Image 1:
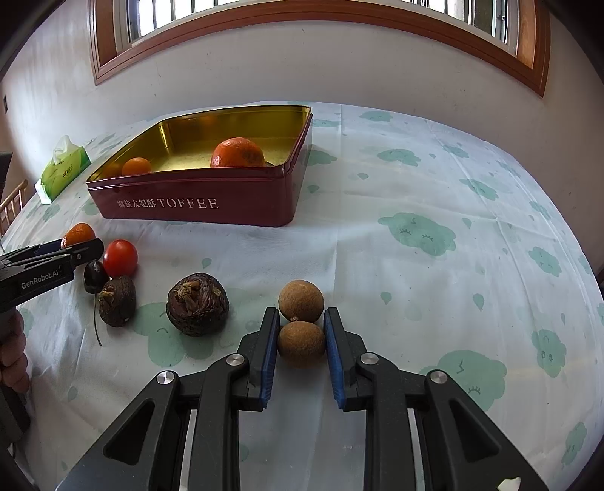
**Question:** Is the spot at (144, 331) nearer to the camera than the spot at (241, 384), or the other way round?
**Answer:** The spot at (241, 384) is closest.

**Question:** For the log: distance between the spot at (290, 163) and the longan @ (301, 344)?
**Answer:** 11.5cm or so.

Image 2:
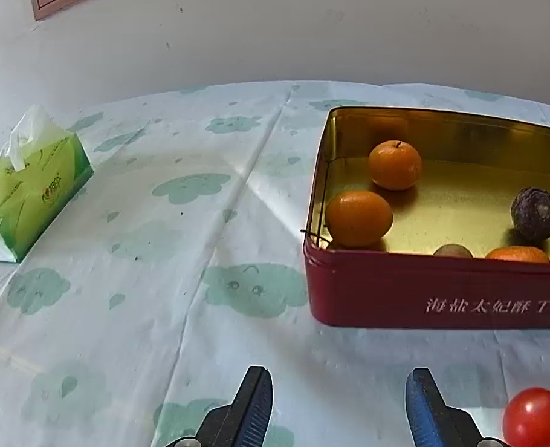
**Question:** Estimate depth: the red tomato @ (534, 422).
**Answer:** Close to 10.5cm.

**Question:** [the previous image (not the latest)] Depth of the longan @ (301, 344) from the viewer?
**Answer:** Somewhere near 9.9cm.

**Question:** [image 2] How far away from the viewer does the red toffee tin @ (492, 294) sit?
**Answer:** 15.1cm from the camera.

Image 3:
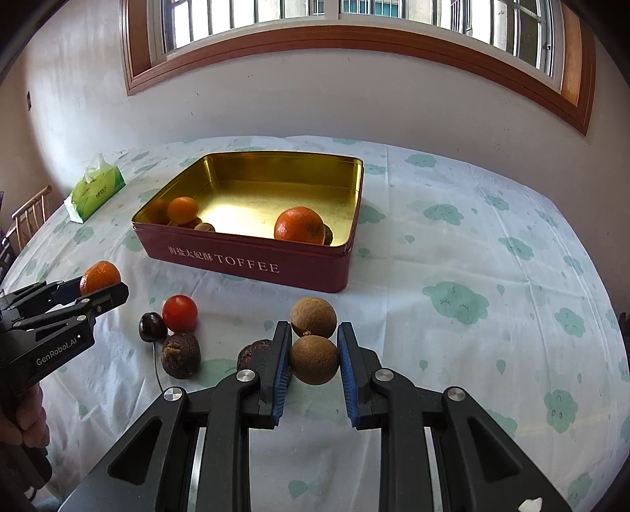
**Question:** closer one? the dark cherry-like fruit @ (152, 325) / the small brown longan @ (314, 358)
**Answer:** the small brown longan

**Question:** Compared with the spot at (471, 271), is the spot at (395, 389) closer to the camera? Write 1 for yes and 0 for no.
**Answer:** 1

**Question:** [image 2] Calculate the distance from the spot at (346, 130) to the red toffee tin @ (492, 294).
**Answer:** Straight line: 19.1cm.

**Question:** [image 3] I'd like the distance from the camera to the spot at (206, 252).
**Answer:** Its depth is about 20.2cm.

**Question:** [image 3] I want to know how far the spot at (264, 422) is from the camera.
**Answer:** 6.4cm or so.

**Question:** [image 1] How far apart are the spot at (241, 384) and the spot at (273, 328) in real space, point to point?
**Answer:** Close to 3.4cm.

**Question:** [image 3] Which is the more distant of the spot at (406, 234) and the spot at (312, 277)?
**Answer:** The farther one is the spot at (406, 234).

